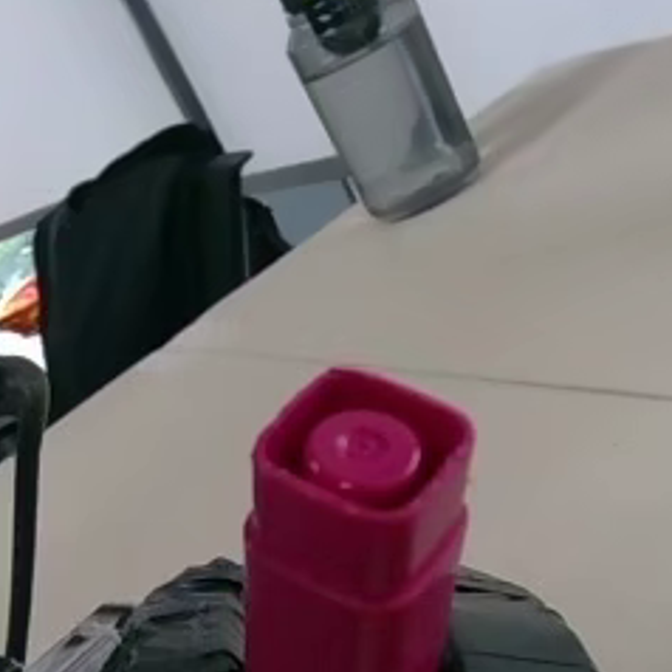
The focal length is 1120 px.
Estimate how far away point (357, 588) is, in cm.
6.1
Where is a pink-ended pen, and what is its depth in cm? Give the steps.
Location: (351, 566)
Opposite edges: (246, 592), (448, 613)
Apparent span = sqrt((448 - 246)^2 + (613 - 592)^2) = 203 px
Real span ≈ 1.2 cm
Distance = focal length * real span / apparent span = 1120 * 1.2 / 203 = 6.6 cm
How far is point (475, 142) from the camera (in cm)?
74.7
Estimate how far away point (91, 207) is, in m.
1.054
